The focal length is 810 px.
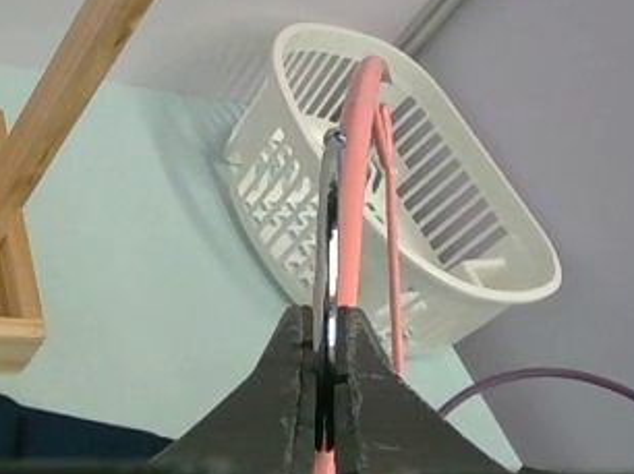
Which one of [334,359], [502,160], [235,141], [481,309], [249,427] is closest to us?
[249,427]

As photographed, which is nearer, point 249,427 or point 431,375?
point 249,427

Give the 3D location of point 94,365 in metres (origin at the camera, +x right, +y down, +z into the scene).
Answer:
(-0.182, 0.105, 0.667)

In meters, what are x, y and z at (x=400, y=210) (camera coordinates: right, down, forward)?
(0.112, -0.036, 1.083)

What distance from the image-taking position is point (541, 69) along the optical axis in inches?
38.44

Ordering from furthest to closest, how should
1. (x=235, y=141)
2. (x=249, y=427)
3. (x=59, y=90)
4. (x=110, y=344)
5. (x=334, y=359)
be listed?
(x=235, y=141) → (x=110, y=344) → (x=59, y=90) → (x=334, y=359) → (x=249, y=427)

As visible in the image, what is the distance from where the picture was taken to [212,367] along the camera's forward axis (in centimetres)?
74.3

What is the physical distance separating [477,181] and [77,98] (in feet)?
1.941

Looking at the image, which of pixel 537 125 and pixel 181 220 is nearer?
pixel 181 220

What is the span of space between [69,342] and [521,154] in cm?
59.4

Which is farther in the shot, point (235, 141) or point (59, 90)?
point (235, 141)

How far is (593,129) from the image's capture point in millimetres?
932

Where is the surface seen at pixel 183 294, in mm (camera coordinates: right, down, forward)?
(-128, 55, 779)

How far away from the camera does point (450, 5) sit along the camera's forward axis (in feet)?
3.440

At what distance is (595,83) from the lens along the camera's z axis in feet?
3.049

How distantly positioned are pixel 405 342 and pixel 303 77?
0.358 metres

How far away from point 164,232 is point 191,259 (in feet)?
0.125

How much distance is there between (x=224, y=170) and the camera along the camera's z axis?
944mm

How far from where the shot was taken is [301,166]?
79.7 centimetres

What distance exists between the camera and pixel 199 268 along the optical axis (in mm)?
816

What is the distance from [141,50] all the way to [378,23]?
32.1 centimetres

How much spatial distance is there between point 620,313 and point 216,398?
476 millimetres

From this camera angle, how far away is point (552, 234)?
968mm
